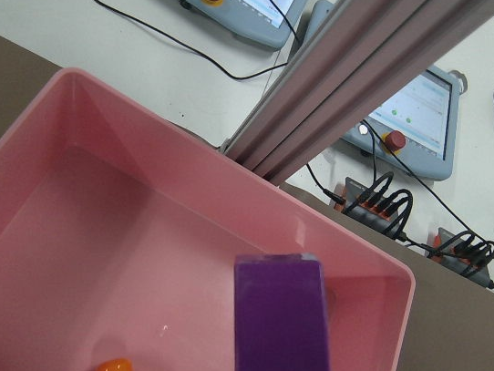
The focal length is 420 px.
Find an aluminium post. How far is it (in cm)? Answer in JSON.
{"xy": [361, 71], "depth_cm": 26.1}
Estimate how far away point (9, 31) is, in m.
0.507
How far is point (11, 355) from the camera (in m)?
0.316
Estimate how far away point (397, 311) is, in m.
0.353
